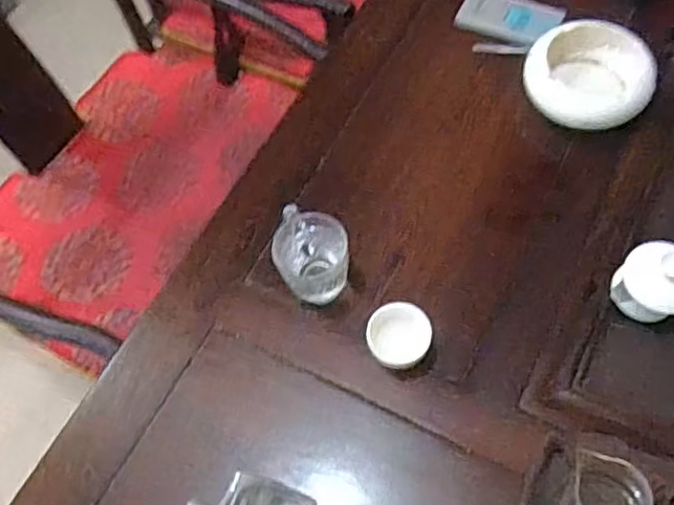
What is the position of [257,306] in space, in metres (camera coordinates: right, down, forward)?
(-0.087, 0.059, 0.754)

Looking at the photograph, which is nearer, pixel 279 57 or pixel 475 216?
pixel 475 216

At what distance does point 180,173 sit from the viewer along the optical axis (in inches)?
45.59

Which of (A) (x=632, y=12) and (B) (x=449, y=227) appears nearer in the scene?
(B) (x=449, y=227)

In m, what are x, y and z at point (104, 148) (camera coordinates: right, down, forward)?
(-0.394, -0.177, 1.172)

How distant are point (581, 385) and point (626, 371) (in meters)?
0.05

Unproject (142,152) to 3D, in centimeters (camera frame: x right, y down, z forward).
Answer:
(-32.9, -17.0, 116.6)

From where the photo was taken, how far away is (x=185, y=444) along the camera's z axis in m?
0.69

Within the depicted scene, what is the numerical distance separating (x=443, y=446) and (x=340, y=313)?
176 mm

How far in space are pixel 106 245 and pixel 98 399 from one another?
0.43 m

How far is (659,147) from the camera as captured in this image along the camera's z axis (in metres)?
0.79

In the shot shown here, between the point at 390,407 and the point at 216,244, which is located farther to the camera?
the point at 216,244

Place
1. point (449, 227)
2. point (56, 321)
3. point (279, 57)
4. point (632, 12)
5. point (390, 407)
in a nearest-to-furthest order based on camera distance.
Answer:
point (390, 407) < point (449, 227) < point (632, 12) < point (56, 321) < point (279, 57)

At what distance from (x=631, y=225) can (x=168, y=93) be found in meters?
0.81

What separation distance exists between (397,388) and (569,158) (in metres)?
0.34

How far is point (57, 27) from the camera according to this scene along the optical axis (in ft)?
6.63

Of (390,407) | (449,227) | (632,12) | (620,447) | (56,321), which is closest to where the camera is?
(620,447)

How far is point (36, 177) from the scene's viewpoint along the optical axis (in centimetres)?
116.3

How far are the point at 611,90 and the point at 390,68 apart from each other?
0.27 metres

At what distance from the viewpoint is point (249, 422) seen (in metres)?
0.69

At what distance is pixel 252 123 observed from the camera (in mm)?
1179

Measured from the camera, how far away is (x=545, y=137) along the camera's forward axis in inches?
31.87

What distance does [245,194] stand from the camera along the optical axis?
0.81 meters
